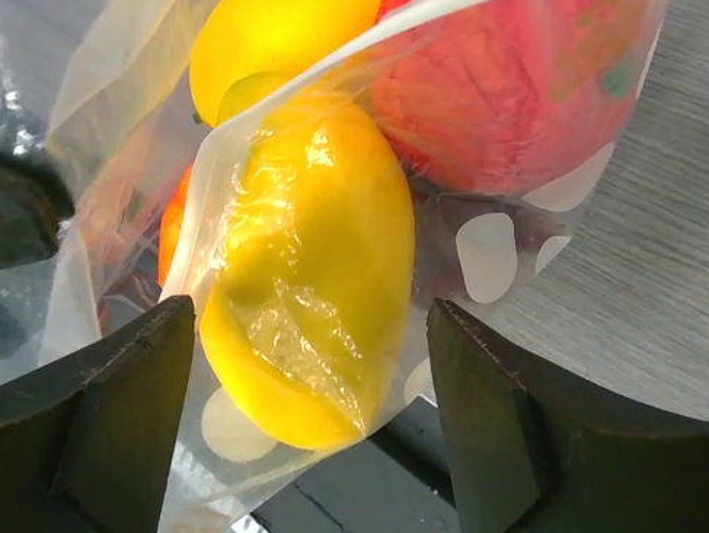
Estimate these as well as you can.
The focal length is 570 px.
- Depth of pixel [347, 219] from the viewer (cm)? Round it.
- The depth is 15cm.
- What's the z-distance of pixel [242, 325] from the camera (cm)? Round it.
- Around 16cm.
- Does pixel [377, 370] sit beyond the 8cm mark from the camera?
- yes
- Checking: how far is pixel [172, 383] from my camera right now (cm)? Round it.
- Its depth is about 13cm.
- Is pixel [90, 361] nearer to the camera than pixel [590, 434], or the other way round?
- Pretty sure it's pixel [590, 434].
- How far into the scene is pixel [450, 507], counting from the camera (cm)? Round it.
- Roughly 31cm.
